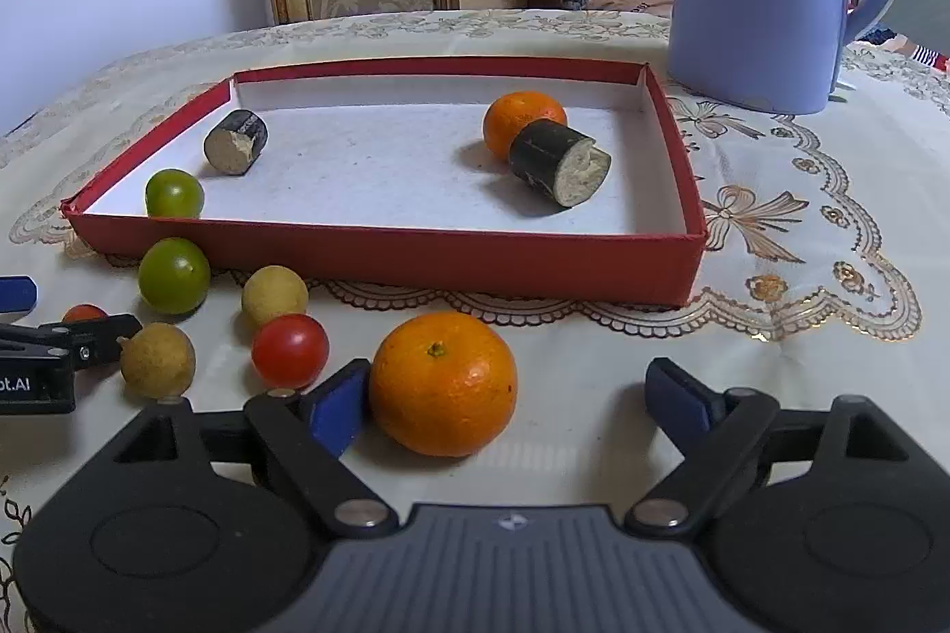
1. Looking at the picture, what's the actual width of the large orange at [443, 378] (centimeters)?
Around 3.6 centimeters, I'd say.
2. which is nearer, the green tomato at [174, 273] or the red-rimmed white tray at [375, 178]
The green tomato sits closer.
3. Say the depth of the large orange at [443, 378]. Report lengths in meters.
Depth: 0.115 meters.
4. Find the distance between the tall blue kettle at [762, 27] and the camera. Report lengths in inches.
Estimated at 12.4 inches.
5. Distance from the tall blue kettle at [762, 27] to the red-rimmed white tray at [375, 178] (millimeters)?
Just about 289 millimeters.
